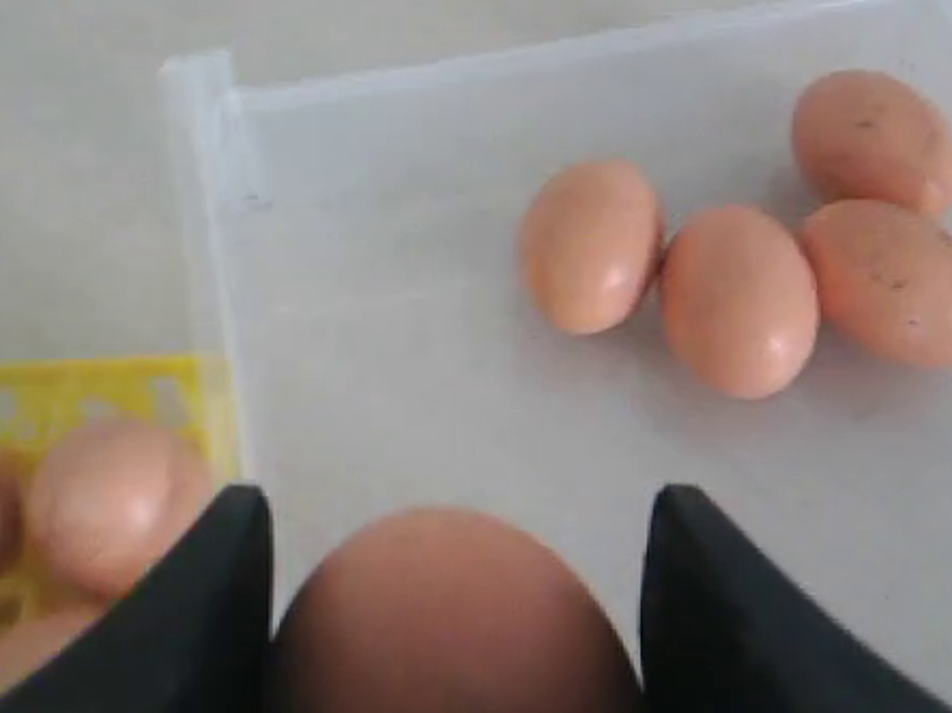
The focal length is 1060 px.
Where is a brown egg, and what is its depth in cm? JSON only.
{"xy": [452, 699], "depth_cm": 9.4}
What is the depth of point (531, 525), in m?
0.303
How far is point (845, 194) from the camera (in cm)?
32.8
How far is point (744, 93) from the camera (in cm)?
38.8
